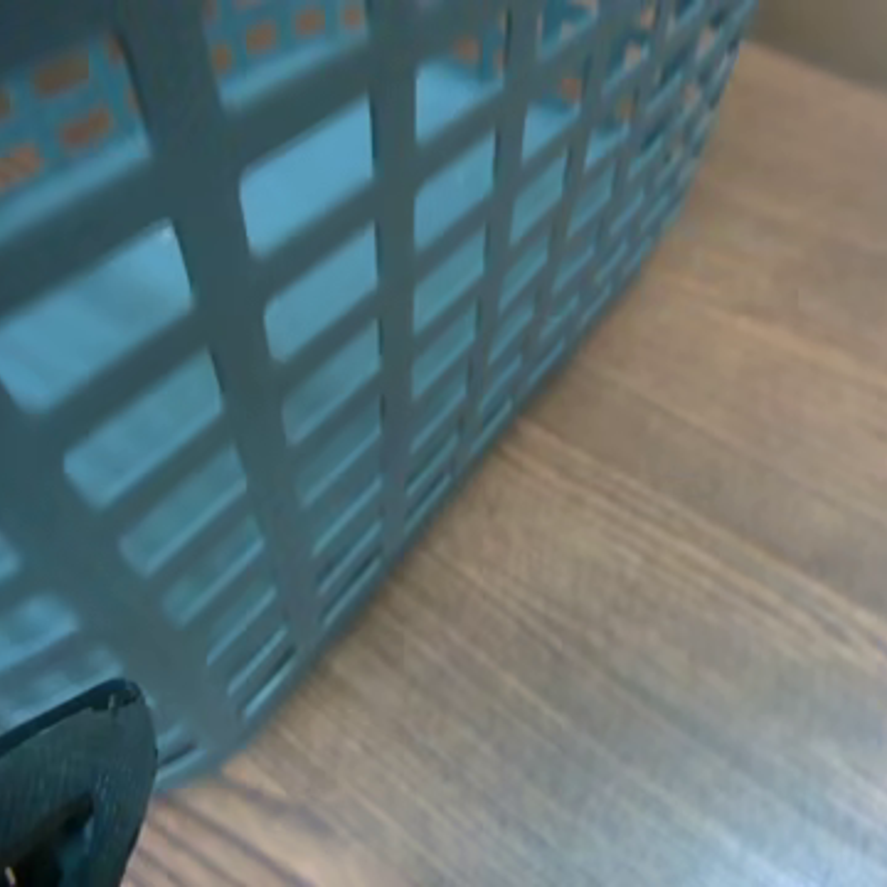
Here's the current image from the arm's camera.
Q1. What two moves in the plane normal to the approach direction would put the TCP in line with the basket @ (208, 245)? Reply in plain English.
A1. It needs 1.8 inches to the left and 2.0 inches up.

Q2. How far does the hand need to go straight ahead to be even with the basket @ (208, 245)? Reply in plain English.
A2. It's 1.3 inches.

